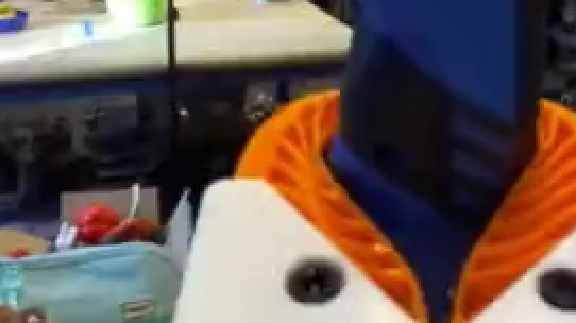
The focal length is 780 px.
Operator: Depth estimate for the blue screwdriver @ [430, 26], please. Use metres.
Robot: ~0.14 m.
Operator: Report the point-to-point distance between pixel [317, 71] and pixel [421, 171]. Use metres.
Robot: ~2.10 m.
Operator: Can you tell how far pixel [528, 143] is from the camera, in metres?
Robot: ~0.15 m.
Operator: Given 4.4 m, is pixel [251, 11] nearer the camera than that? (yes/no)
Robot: Yes.
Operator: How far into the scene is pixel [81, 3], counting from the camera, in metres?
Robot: ~2.76 m.
